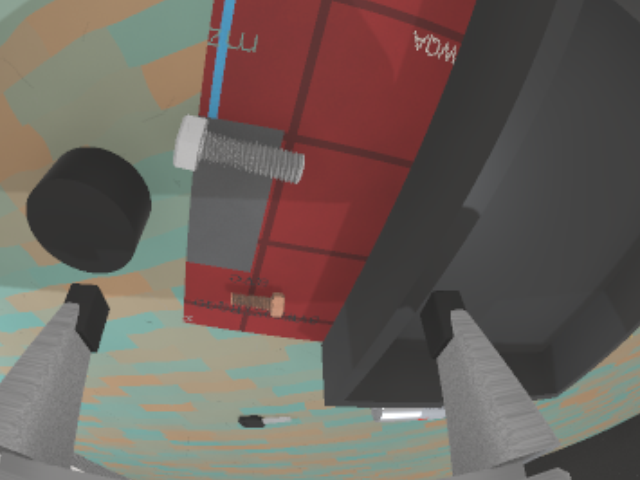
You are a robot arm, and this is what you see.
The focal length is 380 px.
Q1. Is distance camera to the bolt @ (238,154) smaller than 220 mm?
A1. yes

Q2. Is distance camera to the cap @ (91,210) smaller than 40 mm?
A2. no

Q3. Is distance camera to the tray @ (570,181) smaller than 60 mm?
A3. no

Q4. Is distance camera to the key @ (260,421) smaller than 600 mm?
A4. yes

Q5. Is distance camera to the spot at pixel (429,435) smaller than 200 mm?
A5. no

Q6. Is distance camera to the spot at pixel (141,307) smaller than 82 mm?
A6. no

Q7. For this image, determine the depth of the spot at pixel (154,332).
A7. From the viewpoint of this photo, the spot at pixel (154,332) is 186 mm away.

